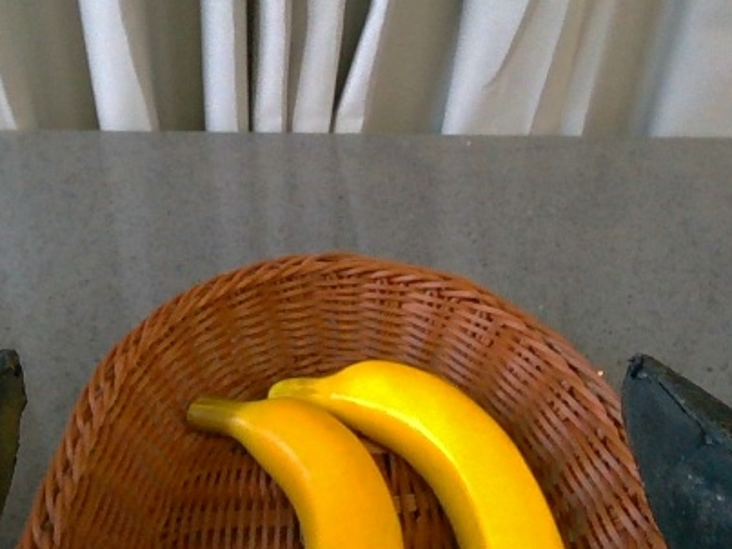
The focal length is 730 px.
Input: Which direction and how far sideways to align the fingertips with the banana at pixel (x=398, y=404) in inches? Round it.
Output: right: 2
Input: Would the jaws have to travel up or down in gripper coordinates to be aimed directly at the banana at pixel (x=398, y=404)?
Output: down
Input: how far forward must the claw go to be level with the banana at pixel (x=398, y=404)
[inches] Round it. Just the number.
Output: 6
